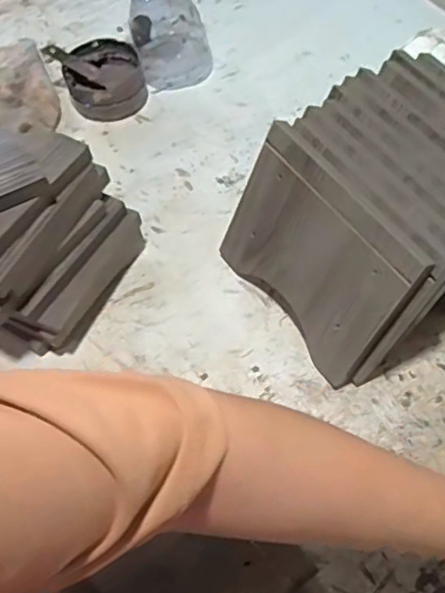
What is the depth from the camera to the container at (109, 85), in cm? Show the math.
Edges: (63, 79), (145, 79)
Real size across the view: about 9.9 cm
Apparent size = 145 - 63 = 82 px
Focal length: about 540 px
Depth = focal length * real size / apparent size = 540 * 9.9 / 82 = 65.2 cm
